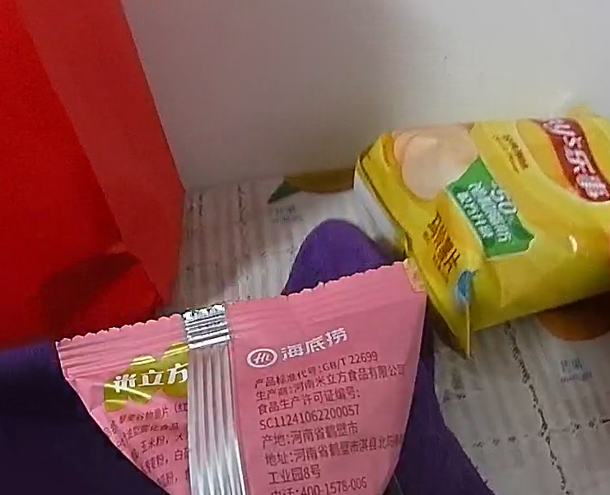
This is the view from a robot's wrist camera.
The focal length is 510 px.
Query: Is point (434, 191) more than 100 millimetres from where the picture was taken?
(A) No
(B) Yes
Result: B
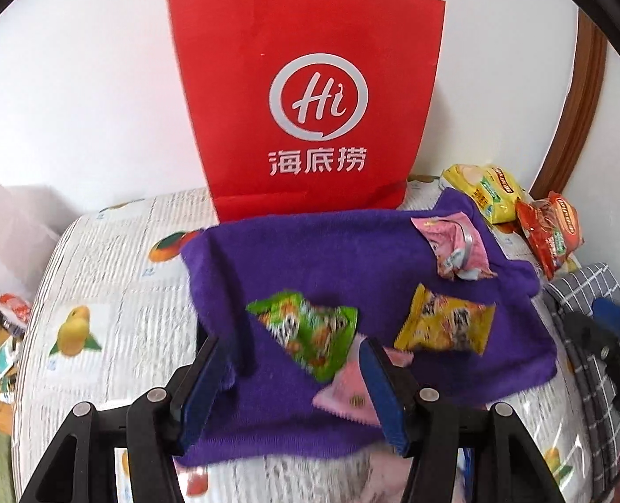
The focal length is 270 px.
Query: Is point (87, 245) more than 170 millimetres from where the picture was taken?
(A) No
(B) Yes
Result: B
